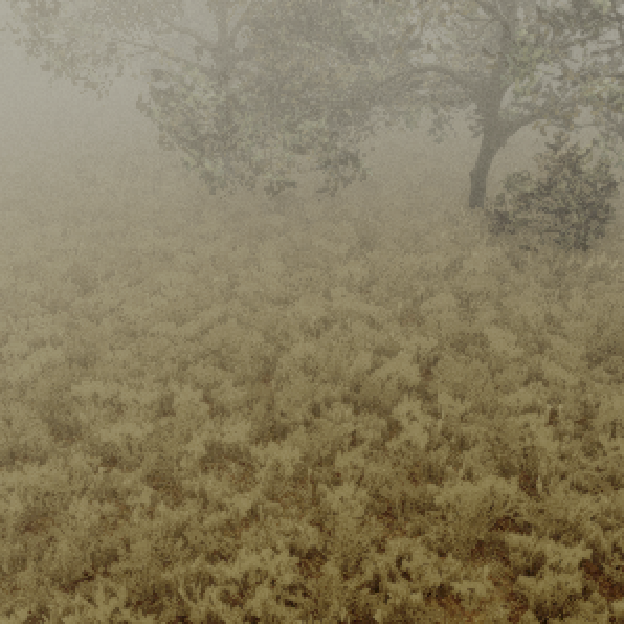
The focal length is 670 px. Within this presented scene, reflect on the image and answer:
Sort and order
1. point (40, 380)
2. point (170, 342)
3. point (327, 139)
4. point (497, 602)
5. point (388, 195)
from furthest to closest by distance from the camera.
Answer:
point (388, 195) > point (327, 139) > point (170, 342) > point (40, 380) > point (497, 602)

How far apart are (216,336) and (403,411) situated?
346 centimetres

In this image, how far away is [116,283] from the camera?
13414mm

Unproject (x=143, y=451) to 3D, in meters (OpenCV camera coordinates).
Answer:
(-2.07, 1.76, 8.24)

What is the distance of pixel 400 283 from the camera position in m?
12.8

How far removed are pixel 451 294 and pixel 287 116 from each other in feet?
26.2

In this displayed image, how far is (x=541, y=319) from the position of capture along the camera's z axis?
11.4 meters

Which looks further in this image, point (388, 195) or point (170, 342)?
point (388, 195)

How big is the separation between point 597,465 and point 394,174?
1686cm

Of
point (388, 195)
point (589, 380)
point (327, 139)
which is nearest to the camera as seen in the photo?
point (589, 380)

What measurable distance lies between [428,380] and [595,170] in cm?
718

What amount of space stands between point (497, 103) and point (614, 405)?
10.1 m

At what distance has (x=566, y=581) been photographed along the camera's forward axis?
18.8 feet

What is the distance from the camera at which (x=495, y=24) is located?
801 inches

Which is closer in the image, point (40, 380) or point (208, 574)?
point (208, 574)

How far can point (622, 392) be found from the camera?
29.6 feet

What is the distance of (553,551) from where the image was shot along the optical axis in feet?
21.1

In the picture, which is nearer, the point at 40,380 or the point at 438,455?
the point at 438,455

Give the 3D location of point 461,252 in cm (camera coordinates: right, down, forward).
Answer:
(342, -128, 1522)

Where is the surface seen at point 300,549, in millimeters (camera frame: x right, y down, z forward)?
(-109, 2434, 6622)

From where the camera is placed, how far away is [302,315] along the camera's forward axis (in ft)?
38.7

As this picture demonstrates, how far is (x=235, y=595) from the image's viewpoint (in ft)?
19.8

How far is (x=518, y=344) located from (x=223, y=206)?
10220 millimetres
